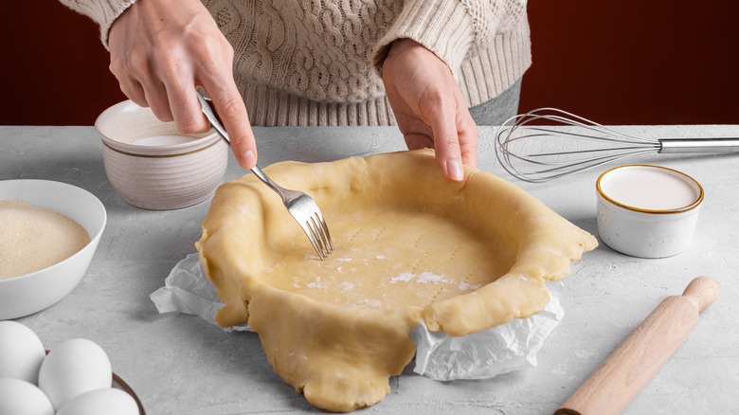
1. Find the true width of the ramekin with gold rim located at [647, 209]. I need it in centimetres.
8.2 cm.
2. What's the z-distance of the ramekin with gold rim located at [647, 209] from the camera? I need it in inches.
37.2 in.
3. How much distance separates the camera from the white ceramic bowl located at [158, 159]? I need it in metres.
0.989 m.
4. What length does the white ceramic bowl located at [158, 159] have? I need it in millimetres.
117 mm.
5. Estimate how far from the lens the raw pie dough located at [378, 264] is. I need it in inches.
36.1 in.
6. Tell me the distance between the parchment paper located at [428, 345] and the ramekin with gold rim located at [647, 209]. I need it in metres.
0.240 m.
